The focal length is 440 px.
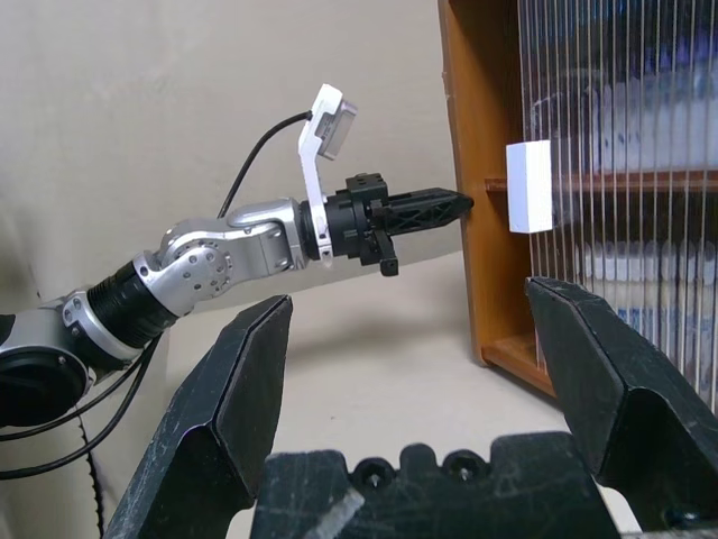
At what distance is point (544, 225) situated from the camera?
0.281m

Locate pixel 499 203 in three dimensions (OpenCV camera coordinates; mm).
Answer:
(116, -52, 355)

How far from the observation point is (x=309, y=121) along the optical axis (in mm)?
332

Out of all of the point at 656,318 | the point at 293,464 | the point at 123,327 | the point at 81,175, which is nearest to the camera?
the point at 293,464

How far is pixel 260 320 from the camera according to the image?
9.3cm

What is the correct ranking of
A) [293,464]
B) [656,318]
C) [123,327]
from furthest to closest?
1. [123,327]
2. [656,318]
3. [293,464]

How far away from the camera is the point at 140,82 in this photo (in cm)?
69.0

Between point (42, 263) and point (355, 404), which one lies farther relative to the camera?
point (42, 263)

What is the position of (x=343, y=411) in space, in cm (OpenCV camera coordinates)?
(-0.9, 10.9, 33.8)

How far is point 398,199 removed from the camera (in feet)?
1.101

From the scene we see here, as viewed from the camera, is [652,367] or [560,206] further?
[560,206]

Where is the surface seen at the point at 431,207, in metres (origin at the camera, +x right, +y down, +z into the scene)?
(0.057, -0.046, 0.332)

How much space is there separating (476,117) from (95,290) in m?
0.309

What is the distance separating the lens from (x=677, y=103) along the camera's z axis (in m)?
0.207

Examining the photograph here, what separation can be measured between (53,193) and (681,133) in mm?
781

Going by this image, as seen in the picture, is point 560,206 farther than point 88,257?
No

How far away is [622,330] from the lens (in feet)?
0.253

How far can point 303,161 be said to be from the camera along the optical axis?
0.327 m

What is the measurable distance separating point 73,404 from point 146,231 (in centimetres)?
47.1

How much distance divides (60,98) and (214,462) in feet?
2.571

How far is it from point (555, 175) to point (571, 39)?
0.253ft

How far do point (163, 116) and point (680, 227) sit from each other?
717 millimetres

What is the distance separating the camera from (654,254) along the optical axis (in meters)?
0.225
